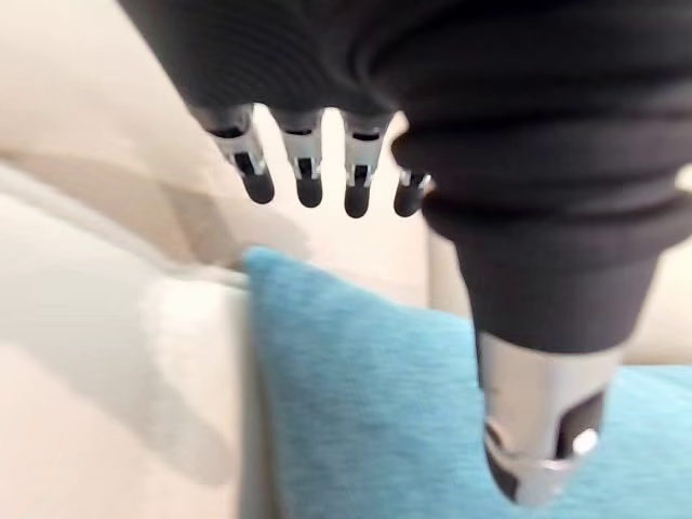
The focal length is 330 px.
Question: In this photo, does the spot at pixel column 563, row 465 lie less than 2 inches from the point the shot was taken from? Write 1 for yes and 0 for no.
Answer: 0

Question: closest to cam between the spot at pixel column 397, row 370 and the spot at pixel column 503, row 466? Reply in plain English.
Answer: I'd say the spot at pixel column 503, row 466.

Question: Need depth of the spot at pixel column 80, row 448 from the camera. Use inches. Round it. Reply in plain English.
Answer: 3 inches from the camera.

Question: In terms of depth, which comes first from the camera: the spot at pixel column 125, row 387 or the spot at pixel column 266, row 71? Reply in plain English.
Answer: The spot at pixel column 266, row 71, I think.

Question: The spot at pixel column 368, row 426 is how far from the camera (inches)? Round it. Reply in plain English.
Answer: The camera is 5 inches from the spot at pixel column 368, row 426.

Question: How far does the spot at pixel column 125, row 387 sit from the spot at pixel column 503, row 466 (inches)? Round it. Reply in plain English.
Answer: Roughly 4 inches.

